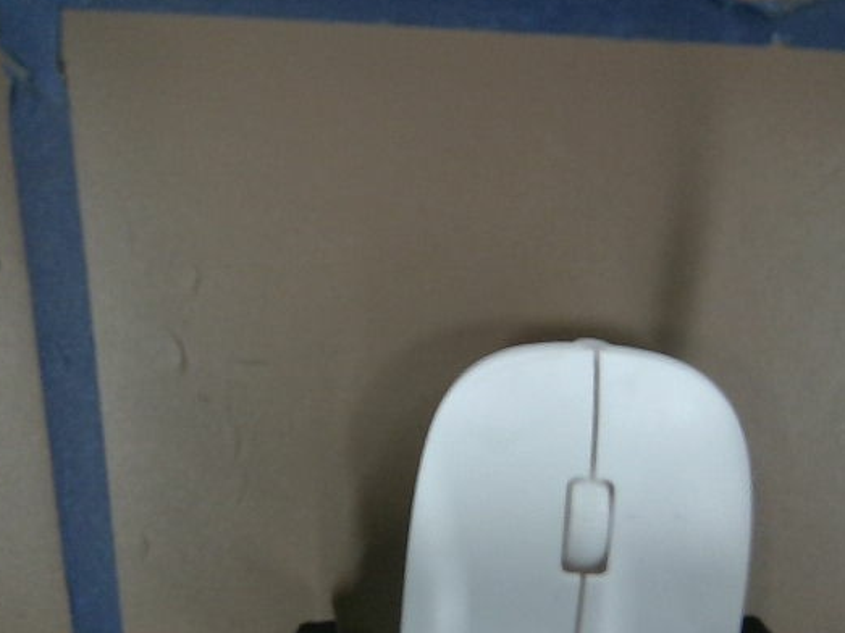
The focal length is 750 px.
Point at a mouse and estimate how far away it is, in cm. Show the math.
Position in the image: (580, 544)
Edges: (408, 546), (747, 567)
Size in the image = √((747 - 408)² + (567 - 546)²) = 340 px
Actual size ≈ 5.6 cm
Distance from the camera = focal length × actual size / size in the image = 750 × 5.6 / 340 = 12.4 cm
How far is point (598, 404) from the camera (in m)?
0.118
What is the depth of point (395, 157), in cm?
12.2
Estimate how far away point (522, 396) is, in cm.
11.8
